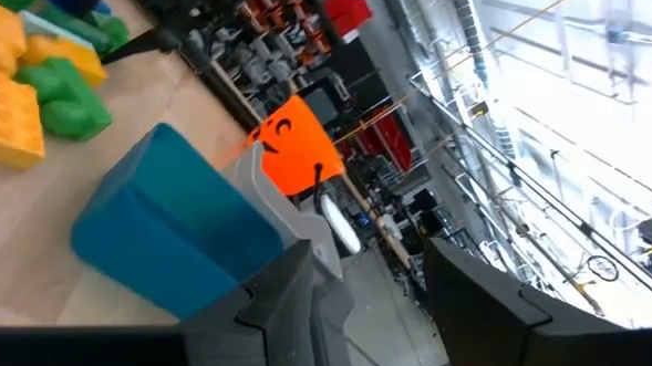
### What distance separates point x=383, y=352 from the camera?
3.19 m

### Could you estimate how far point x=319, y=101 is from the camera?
2.29 m

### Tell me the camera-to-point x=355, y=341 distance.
2.86 m

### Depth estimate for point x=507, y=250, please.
4.24 m

